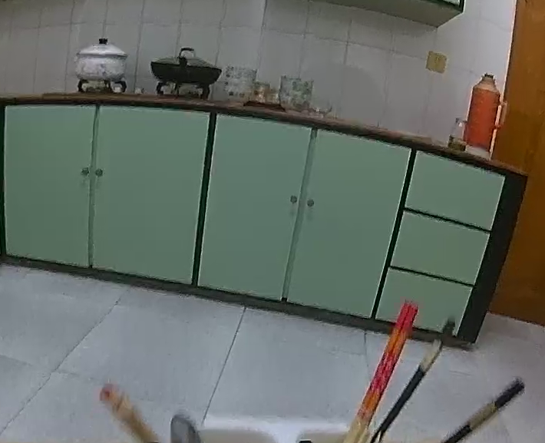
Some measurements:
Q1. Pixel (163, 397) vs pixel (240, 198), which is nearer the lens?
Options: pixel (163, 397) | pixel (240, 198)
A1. pixel (163, 397)

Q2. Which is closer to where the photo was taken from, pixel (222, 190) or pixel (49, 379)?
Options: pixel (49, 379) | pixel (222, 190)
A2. pixel (49, 379)

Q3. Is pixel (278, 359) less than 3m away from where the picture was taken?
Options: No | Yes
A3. Yes

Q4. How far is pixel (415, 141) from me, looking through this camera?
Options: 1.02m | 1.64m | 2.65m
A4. 1.64m

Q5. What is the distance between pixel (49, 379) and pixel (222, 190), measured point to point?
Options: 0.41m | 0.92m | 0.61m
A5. 0.92m

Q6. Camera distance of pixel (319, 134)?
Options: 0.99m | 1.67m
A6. 1.67m

